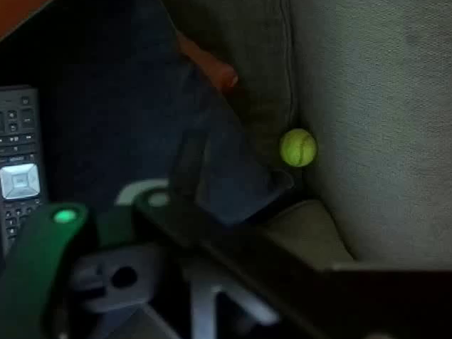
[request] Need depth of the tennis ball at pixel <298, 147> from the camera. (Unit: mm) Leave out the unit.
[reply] 853
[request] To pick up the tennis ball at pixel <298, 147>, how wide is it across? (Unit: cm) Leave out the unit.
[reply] 6.2
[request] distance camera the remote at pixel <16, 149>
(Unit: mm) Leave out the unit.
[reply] 501
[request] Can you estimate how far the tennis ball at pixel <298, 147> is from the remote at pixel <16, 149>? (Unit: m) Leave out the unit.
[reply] 0.467
